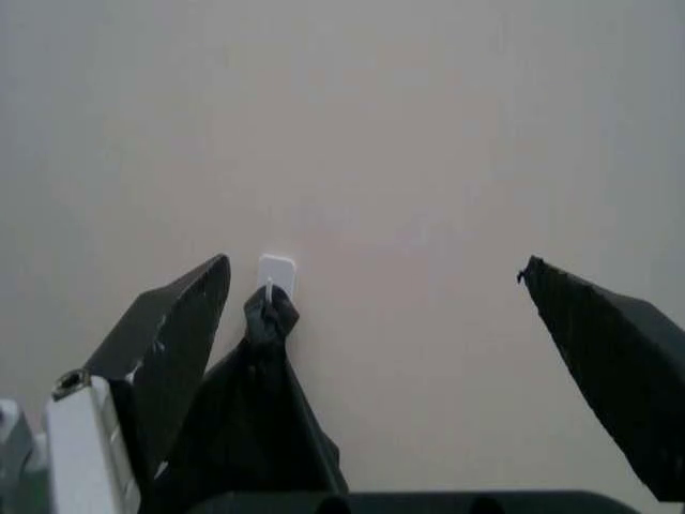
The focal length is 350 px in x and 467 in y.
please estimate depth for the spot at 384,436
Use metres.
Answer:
0.440 m or so.
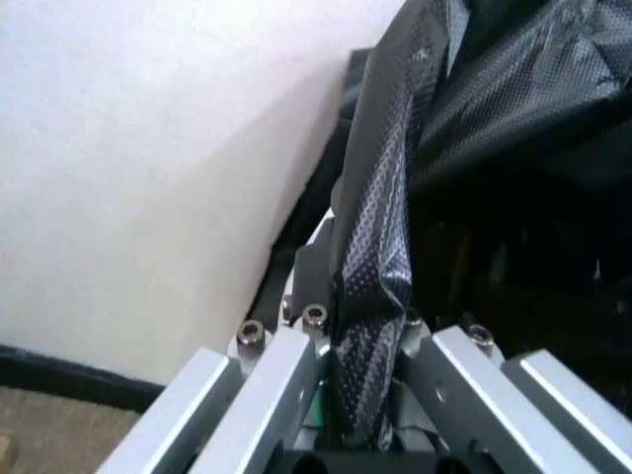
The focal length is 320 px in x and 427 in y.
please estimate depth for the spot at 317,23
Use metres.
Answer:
0.300 m or so.
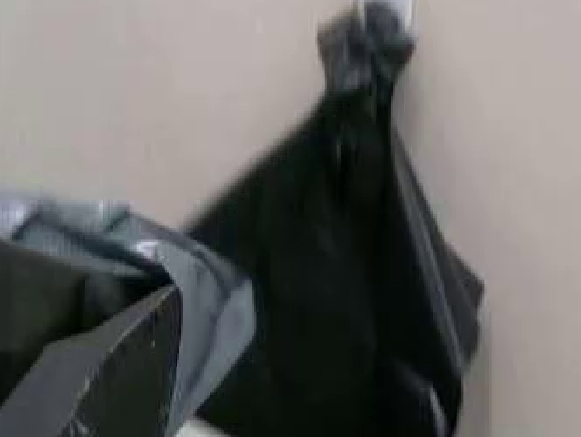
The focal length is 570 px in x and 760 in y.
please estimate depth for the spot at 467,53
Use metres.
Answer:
0.390 m or so.
